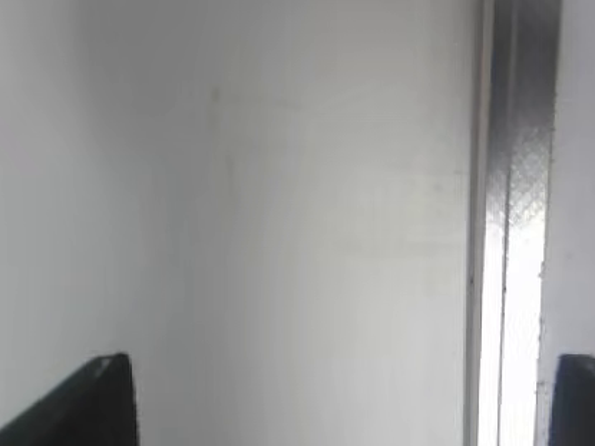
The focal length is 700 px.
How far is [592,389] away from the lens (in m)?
0.099

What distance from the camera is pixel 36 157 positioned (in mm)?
198

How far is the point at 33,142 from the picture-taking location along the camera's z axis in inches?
7.76

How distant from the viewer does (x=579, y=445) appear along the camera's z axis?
0.103 m

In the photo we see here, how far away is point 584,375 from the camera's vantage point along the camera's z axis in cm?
10.4

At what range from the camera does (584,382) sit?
0.101 metres
